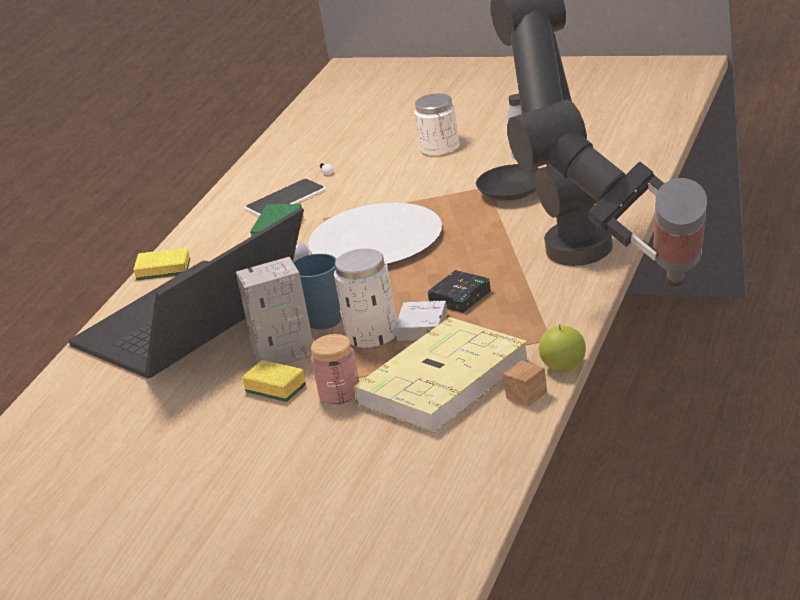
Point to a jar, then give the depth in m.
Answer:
[334, 368], 2.672 m

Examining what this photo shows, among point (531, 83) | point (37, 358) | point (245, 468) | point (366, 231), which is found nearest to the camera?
point (245, 468)

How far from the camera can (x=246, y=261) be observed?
2.869 meters

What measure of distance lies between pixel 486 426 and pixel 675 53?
1445 mm

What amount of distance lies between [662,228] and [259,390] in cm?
70.1

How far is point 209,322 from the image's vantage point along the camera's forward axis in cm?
290.7

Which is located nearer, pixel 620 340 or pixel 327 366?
pixel 327 366

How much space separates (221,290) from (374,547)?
0.665 metres

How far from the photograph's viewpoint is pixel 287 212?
10.729 ft

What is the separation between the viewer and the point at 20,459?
2707 millimetres

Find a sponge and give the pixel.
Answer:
(274, 380)

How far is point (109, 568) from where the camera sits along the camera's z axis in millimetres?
2422

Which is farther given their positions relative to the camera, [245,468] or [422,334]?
[422,334]

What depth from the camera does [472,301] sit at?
291.4 centimetres

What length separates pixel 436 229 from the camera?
3.156 meters

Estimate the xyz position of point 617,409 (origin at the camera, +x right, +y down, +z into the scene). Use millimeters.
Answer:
(470, 237, 3681)

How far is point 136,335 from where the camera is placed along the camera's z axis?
2.978 m

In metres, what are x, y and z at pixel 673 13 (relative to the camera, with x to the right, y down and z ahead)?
(0.594, -0.622, 3.700)

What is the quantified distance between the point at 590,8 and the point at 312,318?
1220 mm
